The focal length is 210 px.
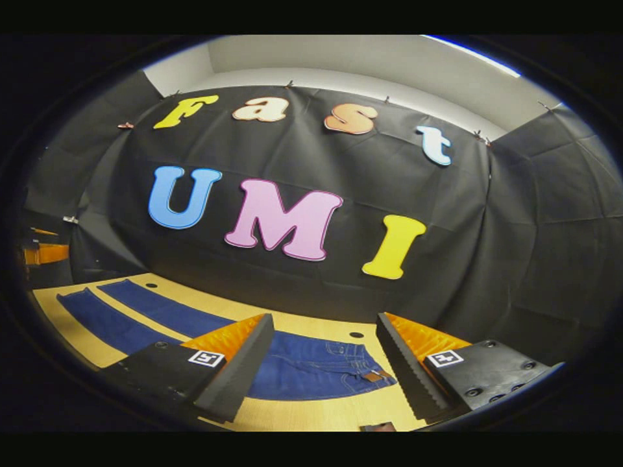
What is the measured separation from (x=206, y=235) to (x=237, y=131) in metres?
0.468

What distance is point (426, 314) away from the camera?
709 millimetres

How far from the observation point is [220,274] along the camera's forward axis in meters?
0.715

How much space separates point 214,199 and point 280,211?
25.9 centimetres

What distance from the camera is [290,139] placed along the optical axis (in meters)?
0.673

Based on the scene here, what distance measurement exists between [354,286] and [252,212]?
0.466 meters

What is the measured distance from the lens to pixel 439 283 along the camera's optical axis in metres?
0.698

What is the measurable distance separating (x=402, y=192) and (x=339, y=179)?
229 mm

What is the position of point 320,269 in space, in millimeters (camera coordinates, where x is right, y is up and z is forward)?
(30, -141, 707)

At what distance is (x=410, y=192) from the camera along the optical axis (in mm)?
675

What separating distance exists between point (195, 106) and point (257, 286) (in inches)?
37.08

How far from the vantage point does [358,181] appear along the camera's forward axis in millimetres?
677

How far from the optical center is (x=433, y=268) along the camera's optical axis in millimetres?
696

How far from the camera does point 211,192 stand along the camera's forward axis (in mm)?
692

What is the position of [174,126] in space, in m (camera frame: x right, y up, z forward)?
(-0.634, 0.550, 0.665)

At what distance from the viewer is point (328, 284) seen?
710 millimetres

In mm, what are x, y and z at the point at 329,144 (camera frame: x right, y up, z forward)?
(59, 359, 671)

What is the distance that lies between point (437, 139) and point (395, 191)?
35.3 cm
